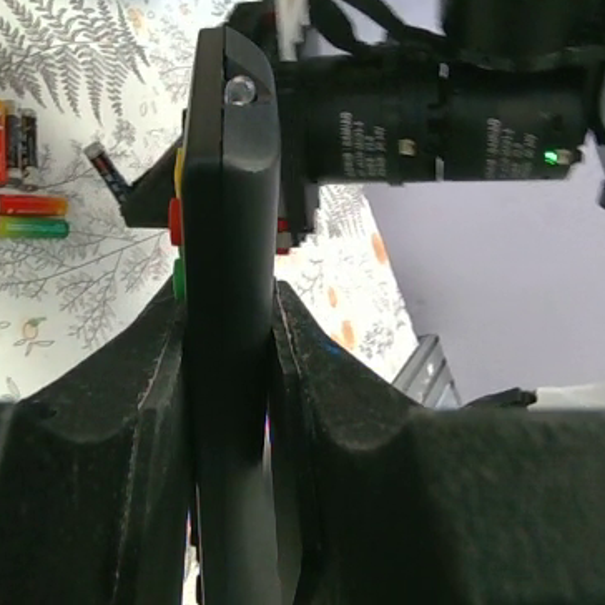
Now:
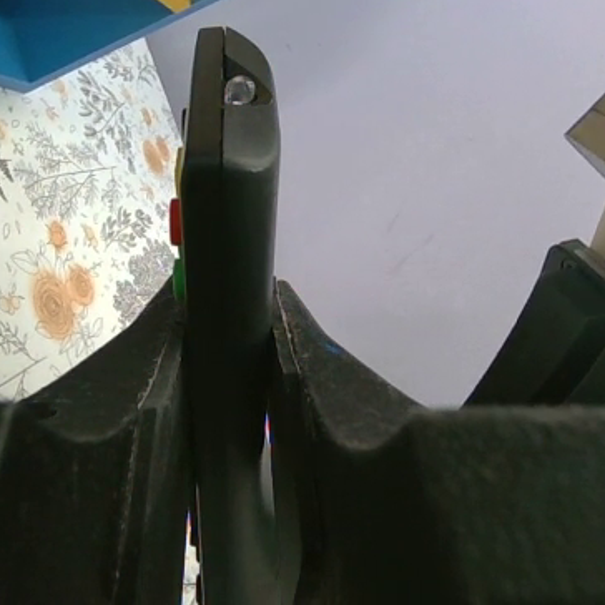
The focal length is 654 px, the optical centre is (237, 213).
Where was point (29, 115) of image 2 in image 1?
[163, 9]
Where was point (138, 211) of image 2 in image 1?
hidden
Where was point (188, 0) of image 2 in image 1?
out of view
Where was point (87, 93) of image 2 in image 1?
out of view
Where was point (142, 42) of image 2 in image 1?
out of view
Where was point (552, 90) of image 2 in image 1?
out of view
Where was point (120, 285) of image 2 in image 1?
hidden
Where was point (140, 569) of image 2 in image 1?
on the gripper
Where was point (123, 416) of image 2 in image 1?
on the gripper
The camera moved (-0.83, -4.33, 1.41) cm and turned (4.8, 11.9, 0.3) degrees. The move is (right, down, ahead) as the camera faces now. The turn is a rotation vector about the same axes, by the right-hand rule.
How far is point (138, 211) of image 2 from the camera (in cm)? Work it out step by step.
In image 1: hidden, so can't triangulate
Depth by eye ≈ 58.9 cm
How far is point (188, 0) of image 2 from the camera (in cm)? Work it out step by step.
In image 1: out of view, so can't triangulate
Depth by eye ≈ 42.2 cm
